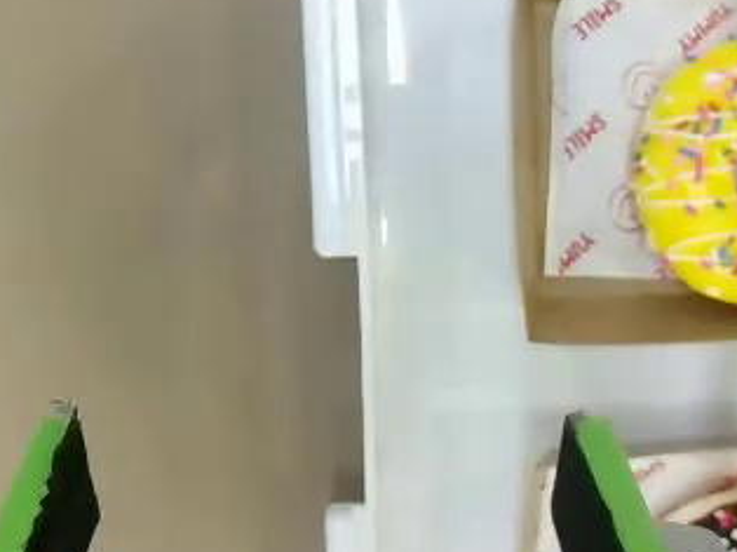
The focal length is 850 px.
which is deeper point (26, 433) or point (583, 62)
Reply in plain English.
Point (26, 433), it's more distant.
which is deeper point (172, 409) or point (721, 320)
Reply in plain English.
Point (172, 409), it's more distant.
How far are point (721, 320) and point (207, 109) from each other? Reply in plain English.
My estimate is 20.9 centimeters.
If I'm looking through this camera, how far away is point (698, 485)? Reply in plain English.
I'd estimate 31.8 centimeters.
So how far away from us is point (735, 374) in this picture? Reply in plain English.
About 32.2 centimeters.
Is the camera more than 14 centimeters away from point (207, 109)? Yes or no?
Yes
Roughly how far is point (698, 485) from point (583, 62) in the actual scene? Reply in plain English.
It's about 17.1 centimeters.
